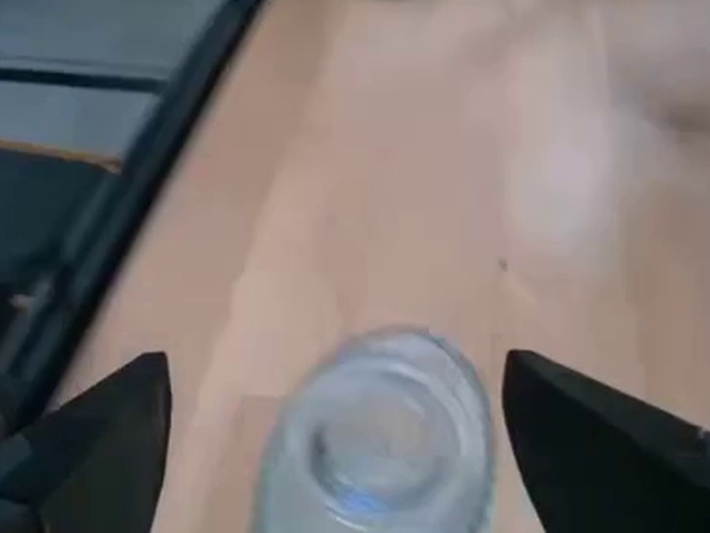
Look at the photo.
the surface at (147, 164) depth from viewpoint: 10.8 inches.
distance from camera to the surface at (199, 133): 11.7 inches.
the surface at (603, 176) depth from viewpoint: 10.8 inches.
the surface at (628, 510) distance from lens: 3.1 inches.
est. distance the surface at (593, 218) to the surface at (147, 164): 7.4 inches.
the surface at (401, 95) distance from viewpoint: 12.3 inches.
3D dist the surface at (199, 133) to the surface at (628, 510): 10.2 inches.
